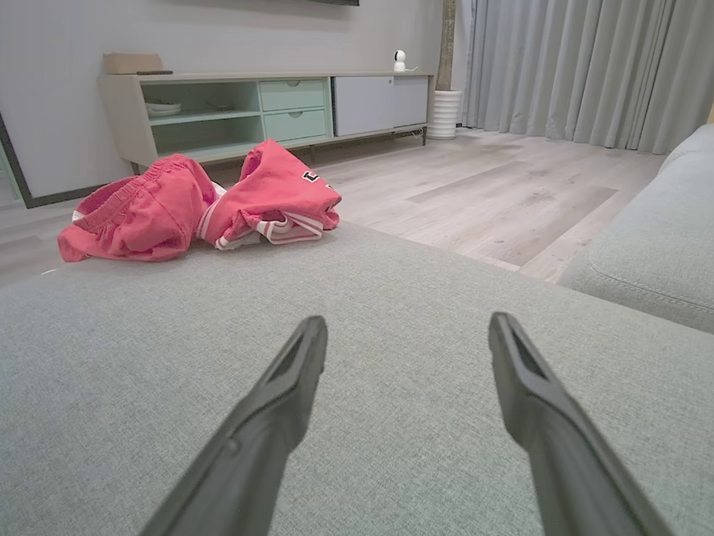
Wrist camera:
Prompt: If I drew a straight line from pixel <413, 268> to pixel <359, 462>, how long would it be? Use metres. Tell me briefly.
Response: The 3D distance between pixel <413, 268> and pixel <359, 462> comes to 0.239 m.

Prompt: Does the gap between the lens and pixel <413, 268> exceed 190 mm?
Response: yes

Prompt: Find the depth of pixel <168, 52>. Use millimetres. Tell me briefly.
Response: The camera is separated from pixel <168, 52> by 2101 mm.

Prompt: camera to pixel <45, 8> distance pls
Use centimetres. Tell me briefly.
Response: The camera is separated from pixel <45, 8> by 175.3 cm.

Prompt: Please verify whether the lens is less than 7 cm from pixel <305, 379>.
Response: no

